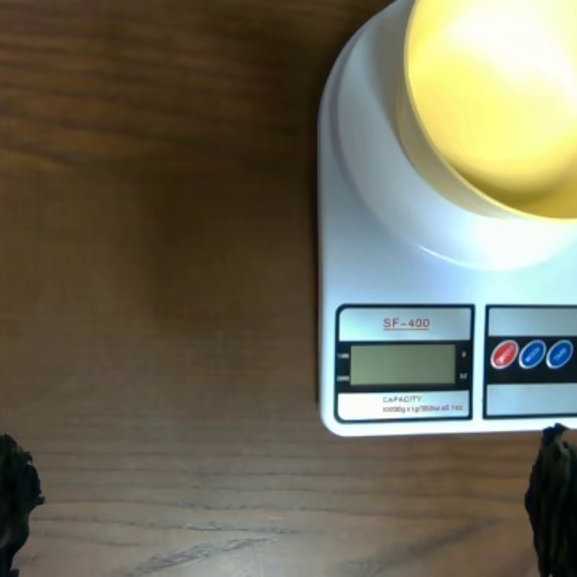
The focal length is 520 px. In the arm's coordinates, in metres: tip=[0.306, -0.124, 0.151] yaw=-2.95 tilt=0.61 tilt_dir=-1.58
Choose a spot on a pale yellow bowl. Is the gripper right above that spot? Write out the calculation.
Pale yellow bowl: pixel (545, 98)
Going straight down, the gripper lands at: (235, 402)
Error right in the image ≈ 0.138 m
Error up in the image ≈ 0.142 m
Image right, in the arm's axes = (cos(yaw), sin(yaw)) = (cos(-2.95), sin(-2.95)) = (-0.982, -0.190)
Image up, in the arm's axes = (-sin(yaw), cos(yaw)) = (0.190, -0.982)
Move = error right · image right + error up · image up = 0.138 · (-0.982, -0.190) + 0.142 · (0.190, -0.982) = (-0.109, -0.166) m
New position = tip + move = (0.306, -0.124) + (-0.109, -0.166) = (0.197, -0.290) m
Distance to move = √((-0.109)² + (-0.166)²) = 0.199 m
Lined up (within 0.02 m)? 0.199 ≥ 0.02, so no
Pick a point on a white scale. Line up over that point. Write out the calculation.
White scale: pixel (470, 298)
Going straight down, the gripper lands at: (235, 402)
Error right in the image ≈ 0.109 m
Error up in the image ≈ 0.050 m
Image right, in the arm's axes = (cos(yaw), sin(yaw)) = (cos(-2.95), sin(-2.95)) = (-0.982, -0.190)
Image up, in the arm's axes = (-sin(yaw), cos(yaw)) = (0.190, -0.982)
Move = error right · image right + error up · image up = 0.109 · (-0.982, -0.190) + 0.050 · (0.190, -0.982) = (-0.098, -0.070) m
New position = tip + move = (0.306, -0.124) + (-0.098, -0.070) = (0.208, -0.194) m
Distance to move = √((-0.098)² + (-0.070)²) = 0.120 m
Lined up to begin with (within 0.02 m)? 0.120 ≥ 0.02, so no
